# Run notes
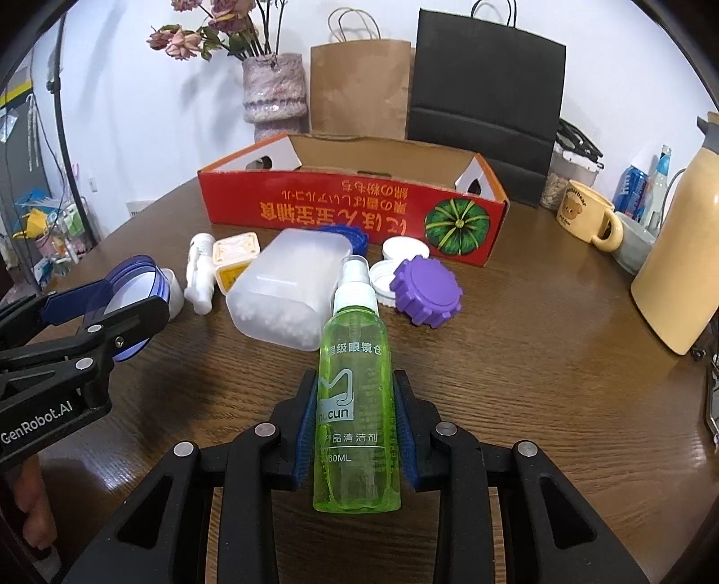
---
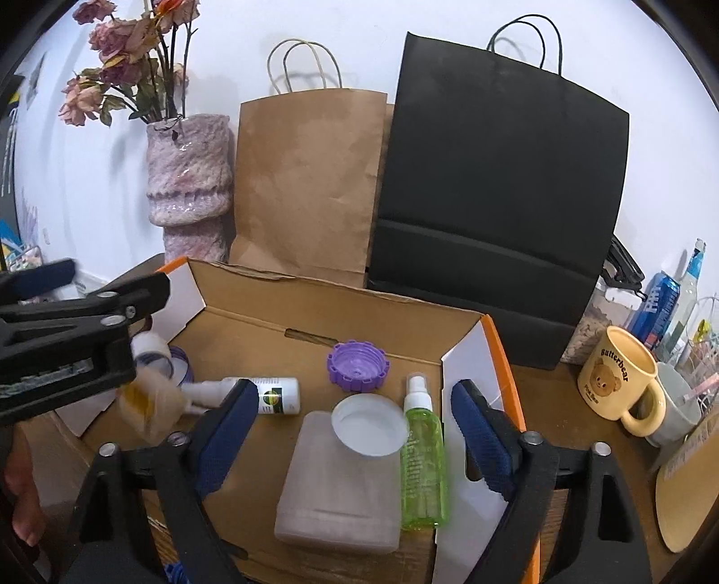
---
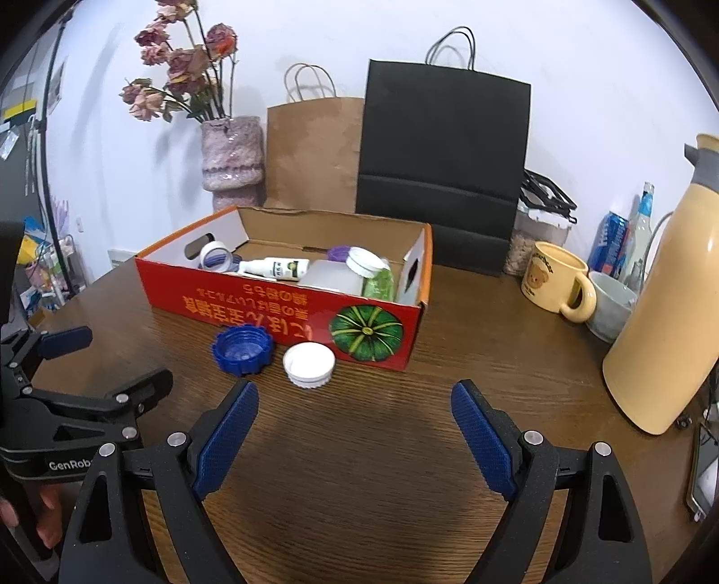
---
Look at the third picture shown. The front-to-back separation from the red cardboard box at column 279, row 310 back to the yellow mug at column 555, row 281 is 8.2cm.
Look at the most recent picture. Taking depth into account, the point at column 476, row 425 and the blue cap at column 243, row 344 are 20.6cm apart.
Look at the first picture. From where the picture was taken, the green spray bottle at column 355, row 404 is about 9.1cm away.
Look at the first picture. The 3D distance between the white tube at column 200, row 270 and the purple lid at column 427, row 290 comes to 17.1cm.
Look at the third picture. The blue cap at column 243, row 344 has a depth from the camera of 23.1cm.
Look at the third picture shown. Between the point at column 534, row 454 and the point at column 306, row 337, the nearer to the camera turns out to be the point at column 534, row 454.
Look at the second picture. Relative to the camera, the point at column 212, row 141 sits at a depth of 26.8cm.
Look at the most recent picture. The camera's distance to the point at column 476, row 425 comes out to 8.4cm.
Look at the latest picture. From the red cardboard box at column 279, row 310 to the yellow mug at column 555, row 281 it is 34.7cm.
